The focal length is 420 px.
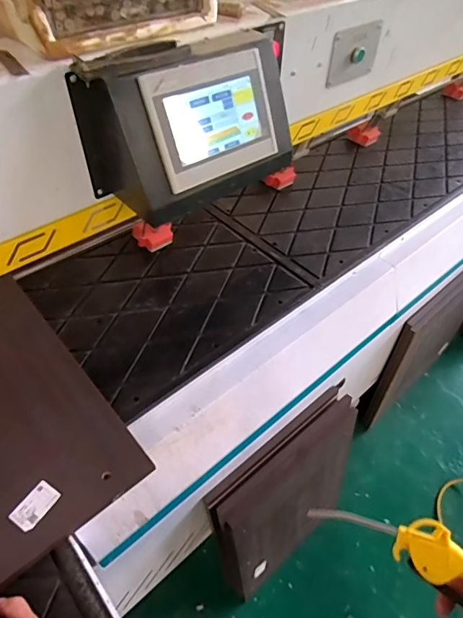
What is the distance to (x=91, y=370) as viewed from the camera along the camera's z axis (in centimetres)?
77.7

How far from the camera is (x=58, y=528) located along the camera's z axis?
58.4 cm

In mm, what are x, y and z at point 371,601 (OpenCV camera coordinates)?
(419, 877, 1262)

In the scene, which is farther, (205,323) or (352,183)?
(352,183)

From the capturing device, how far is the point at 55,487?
615mm

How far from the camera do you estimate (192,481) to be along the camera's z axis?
790mm

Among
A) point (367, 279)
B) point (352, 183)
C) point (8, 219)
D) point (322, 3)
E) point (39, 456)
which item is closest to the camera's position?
point (8, 219)

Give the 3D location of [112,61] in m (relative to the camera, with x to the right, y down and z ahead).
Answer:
(-0.144, -0.301, 0.511)

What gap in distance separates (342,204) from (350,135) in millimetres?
373

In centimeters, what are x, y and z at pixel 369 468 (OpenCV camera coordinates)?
(49.5, 57.0, 150.7)

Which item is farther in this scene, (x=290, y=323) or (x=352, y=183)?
(x=352, y=183)

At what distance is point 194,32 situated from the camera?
60.2 centimetres

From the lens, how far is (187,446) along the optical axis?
29.88 inches

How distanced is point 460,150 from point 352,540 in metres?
1.309

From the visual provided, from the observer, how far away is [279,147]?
67.6 centimetres

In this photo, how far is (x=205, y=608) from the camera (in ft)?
4.036

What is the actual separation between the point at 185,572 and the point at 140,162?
1.223m

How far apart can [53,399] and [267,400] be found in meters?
0.406

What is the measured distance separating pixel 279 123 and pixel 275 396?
52.5 cm

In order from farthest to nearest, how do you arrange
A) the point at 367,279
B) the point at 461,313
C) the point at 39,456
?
the point at 461,313 → the point at 367,279 → the point at 39,456

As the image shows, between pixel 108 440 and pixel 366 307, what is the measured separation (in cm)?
68.9

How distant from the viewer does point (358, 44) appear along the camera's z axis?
32.61 inches

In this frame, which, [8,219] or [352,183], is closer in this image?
[8,219]
